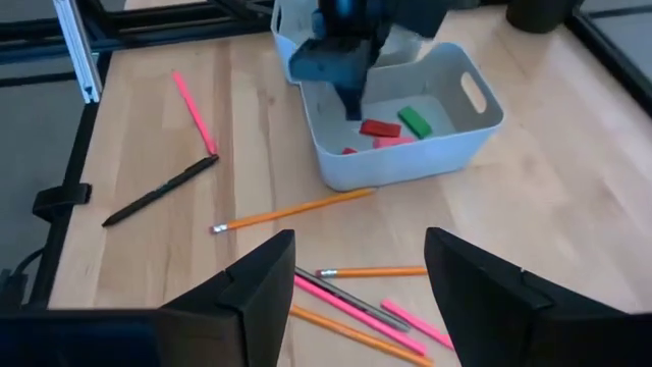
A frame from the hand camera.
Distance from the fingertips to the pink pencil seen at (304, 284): 226 mm.
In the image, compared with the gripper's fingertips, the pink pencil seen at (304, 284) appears lower.
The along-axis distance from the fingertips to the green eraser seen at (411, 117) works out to 327 mm.
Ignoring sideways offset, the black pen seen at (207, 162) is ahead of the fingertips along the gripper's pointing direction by 282 mm.
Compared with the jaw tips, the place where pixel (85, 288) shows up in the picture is lower.
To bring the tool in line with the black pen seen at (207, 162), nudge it left.
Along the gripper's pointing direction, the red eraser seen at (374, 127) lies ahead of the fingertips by 318 mm.
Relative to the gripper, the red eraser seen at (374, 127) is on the right.
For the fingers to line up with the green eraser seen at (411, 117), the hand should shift 95 mm right.
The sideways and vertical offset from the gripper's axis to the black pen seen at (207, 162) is 155 mm left and 57 mm down.
